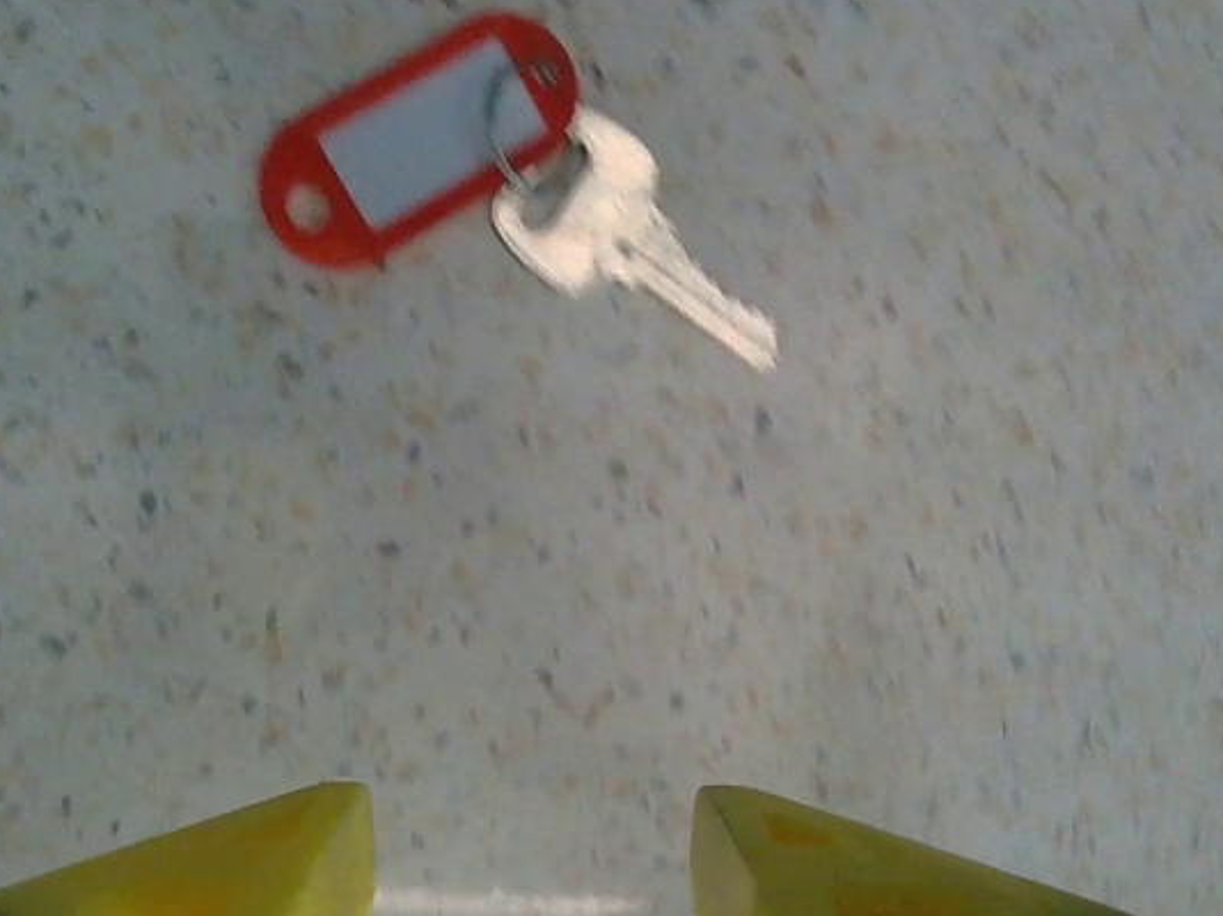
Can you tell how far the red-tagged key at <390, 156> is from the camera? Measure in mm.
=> 127
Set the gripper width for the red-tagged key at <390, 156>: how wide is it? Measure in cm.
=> 2.1
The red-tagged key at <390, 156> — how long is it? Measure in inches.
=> 1.9
